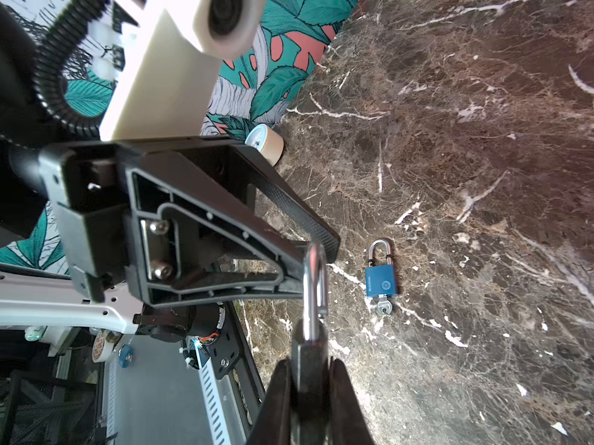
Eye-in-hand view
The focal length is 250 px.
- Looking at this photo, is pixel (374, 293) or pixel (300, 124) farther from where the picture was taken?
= pixel (300, 124)
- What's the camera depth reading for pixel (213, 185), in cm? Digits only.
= 10.5
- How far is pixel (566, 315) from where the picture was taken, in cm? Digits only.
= 20.0
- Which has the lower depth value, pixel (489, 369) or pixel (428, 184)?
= pixel (489, 369)
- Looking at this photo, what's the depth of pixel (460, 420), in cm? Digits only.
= 21.9
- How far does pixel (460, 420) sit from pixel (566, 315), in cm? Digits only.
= 12.7
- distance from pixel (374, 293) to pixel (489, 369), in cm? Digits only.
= 12.5
